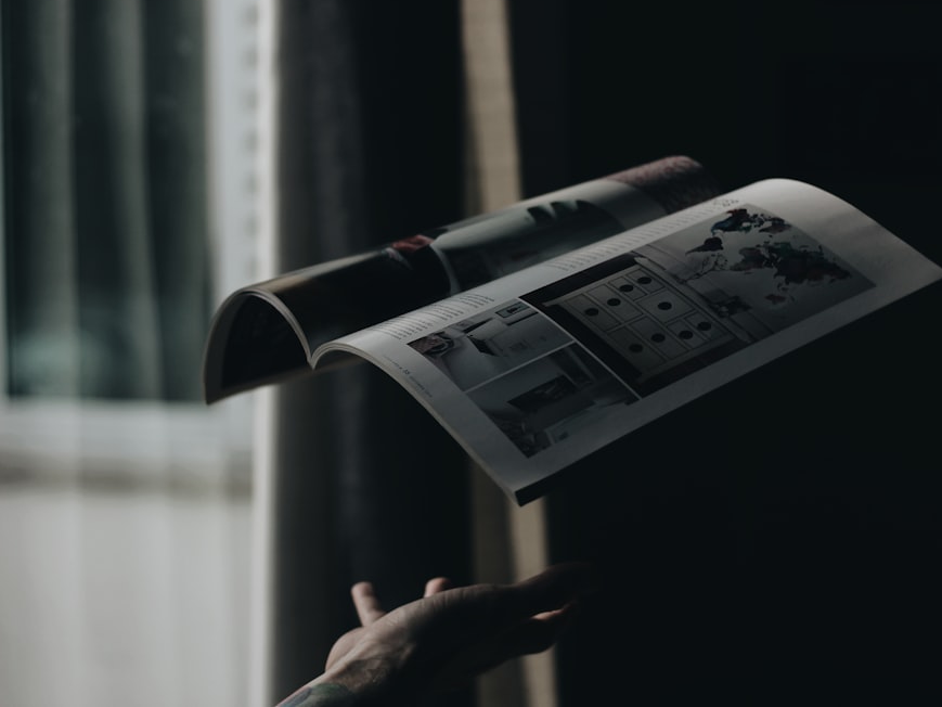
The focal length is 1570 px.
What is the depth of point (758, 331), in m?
0.731
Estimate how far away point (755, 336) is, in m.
0.728
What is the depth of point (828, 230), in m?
0.790
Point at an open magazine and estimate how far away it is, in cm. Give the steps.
Pixel: (584, 310)
Edges: (205, 375), (937, 267)
Span in the image = √((937 − 205)² + (375 − 267)²) = 740 px
Physical span ≈ 35.0 cm
Depth = focal length × physical span / span in the image = 1570 × 35.0 / 740 = 74.3 cm
